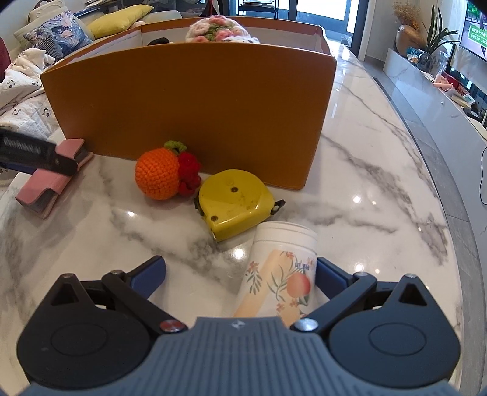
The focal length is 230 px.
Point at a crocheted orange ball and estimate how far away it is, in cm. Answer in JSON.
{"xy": [158, 167], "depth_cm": 16.3}
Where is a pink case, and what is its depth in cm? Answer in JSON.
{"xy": [49, 183], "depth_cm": 17.6}
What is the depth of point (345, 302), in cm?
6.8
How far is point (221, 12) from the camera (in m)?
1.608
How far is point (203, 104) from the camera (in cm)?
15.0
